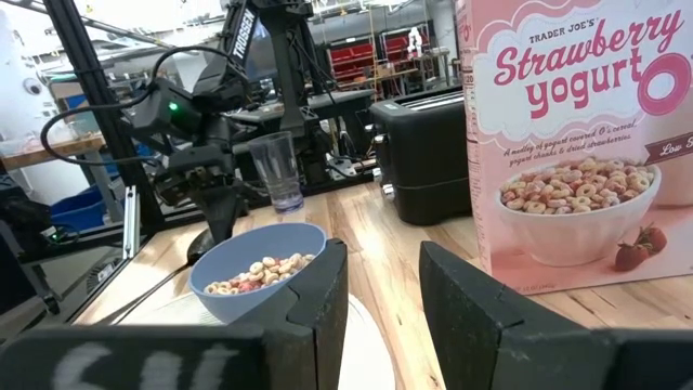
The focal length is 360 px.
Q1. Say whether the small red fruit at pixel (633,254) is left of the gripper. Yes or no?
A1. no

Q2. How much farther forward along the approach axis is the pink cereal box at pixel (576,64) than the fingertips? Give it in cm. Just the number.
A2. 17.5

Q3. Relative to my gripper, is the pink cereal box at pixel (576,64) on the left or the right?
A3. right

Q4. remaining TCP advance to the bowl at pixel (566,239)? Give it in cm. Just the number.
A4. 18.0

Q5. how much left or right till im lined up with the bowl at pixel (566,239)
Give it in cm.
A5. right: 17.4

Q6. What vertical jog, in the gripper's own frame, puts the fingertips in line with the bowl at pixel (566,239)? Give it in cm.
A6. down: 8.9

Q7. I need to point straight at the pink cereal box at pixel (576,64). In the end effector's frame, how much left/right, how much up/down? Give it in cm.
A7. right: 14.9, up: 5.5

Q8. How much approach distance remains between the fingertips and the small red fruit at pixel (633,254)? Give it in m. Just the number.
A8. 0.177

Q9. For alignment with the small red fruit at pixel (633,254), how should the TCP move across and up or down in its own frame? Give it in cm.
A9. right: 23.5, down: 10.1

